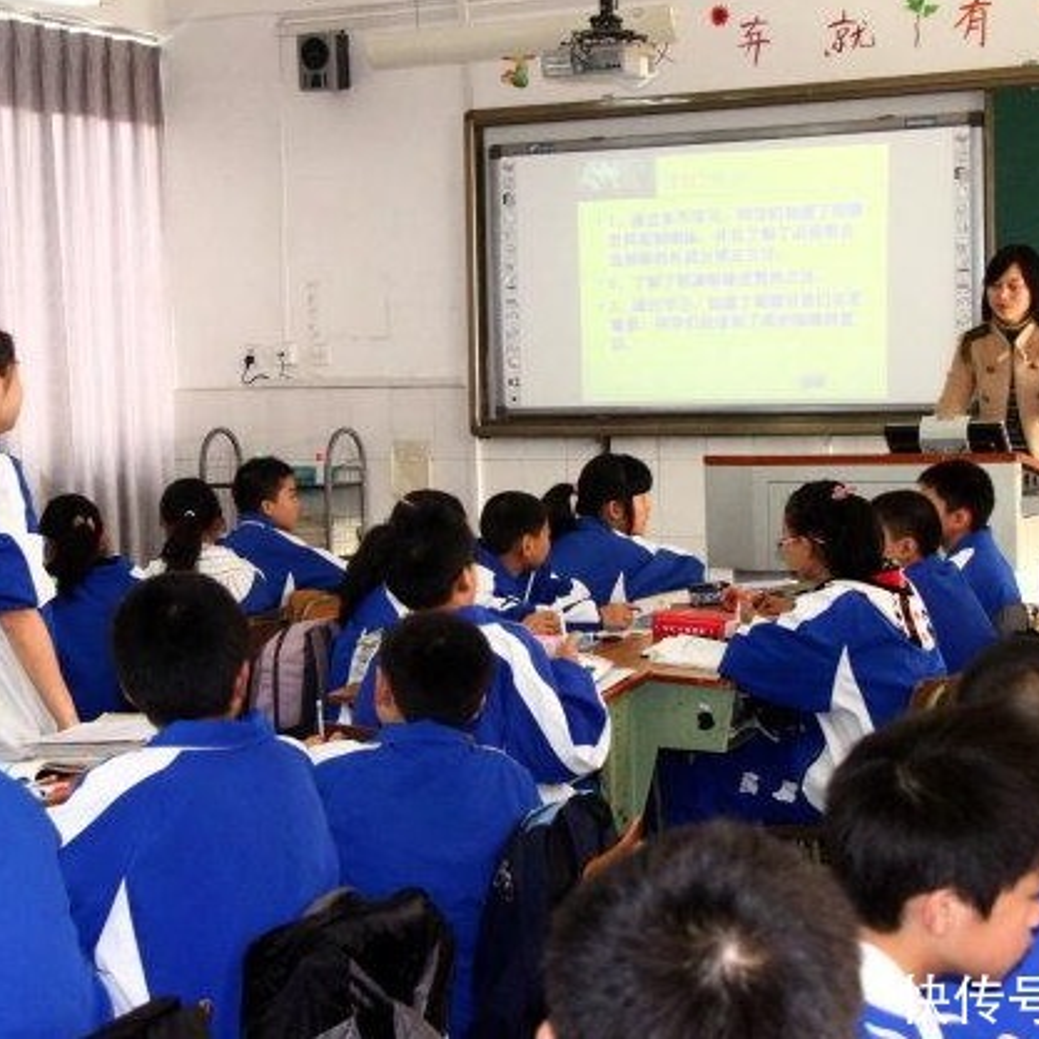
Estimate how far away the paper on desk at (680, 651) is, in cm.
398.7
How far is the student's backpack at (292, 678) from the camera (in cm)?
381.2
